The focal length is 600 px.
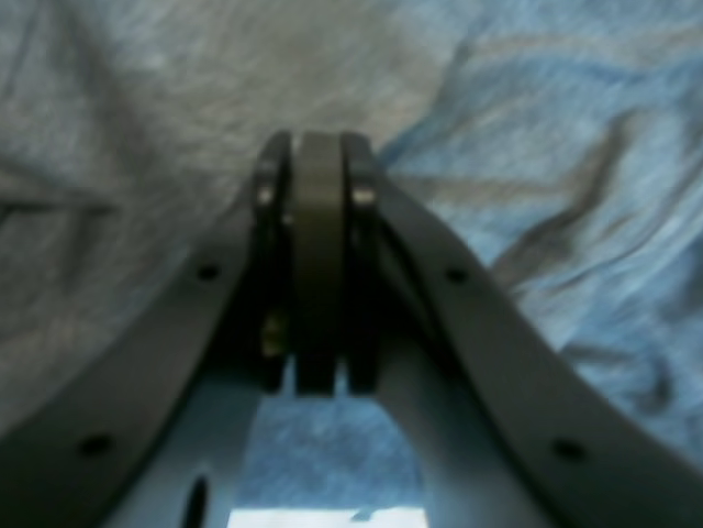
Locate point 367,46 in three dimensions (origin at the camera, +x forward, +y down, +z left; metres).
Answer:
(0.171, -0.063, -0.004)

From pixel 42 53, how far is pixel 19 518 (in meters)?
0.151

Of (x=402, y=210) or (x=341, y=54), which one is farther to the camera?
(x=341, y=54)

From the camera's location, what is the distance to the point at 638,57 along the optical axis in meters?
0.179

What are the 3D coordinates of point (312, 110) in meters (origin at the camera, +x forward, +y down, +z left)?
(0.171, -0.044, 0.011)

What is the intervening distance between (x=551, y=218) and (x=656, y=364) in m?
0.059

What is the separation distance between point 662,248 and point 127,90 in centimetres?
16.4

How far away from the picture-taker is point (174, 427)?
0.203ft

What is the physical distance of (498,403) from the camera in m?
0.065

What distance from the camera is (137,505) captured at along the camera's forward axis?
5.6cm

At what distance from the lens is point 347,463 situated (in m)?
0.172

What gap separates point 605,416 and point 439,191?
118 mm

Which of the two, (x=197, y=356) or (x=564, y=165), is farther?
(x=564, y=165)

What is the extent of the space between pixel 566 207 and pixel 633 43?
0.053 m

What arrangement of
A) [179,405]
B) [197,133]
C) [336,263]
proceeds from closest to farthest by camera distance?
[179,405] < [336,263] < [197,133]

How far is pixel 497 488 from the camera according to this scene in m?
0.063

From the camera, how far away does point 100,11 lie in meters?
0.161

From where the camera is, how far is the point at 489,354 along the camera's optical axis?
0.236 ft

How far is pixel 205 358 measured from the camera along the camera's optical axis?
0.235 ft

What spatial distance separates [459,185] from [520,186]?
0.059 ft

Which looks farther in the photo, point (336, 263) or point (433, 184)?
point (433, 184)

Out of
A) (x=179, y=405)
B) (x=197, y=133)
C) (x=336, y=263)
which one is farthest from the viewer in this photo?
(x=197, y=133)

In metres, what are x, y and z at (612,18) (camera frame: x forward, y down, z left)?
(0.178, -0.073, -0.077)
